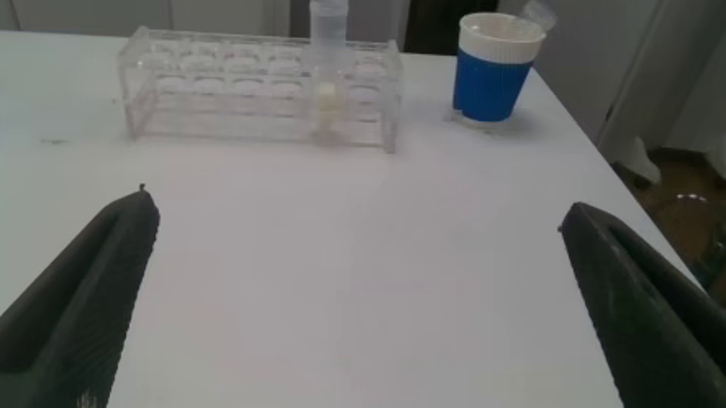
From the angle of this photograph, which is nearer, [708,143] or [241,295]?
[241,295]

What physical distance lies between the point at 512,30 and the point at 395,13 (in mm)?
732

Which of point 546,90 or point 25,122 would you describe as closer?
point 25,122

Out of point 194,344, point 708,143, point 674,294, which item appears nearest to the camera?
point 674,294

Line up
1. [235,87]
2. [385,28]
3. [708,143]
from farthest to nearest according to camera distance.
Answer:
[708,143] > [385,28] > [235,87]

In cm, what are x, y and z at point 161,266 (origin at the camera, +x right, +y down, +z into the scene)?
(-13.4, 4.1, 34.1)

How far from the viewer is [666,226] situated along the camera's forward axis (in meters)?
1.66

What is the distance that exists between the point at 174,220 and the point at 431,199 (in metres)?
0.20

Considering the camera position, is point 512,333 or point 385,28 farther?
point 385,28

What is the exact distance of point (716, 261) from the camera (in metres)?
1.11

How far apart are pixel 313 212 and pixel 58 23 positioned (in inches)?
49.46

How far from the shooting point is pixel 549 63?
5.226 feet

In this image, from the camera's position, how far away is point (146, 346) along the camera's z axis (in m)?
0.29

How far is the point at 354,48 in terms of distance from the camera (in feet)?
1.62

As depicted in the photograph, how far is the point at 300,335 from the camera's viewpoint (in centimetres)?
31.0

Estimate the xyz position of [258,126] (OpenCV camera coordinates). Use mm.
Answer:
(-95, -69, 478)

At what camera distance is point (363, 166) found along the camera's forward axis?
1.513ft

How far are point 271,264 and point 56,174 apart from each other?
20.3 cm

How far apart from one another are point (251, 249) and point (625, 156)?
1.73m

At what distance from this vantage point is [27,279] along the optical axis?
12.52 inches

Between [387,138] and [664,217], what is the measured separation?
4.940 ft

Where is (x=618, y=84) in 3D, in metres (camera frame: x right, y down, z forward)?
(0.719, -0.336, 1.596)

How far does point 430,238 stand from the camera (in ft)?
1.29
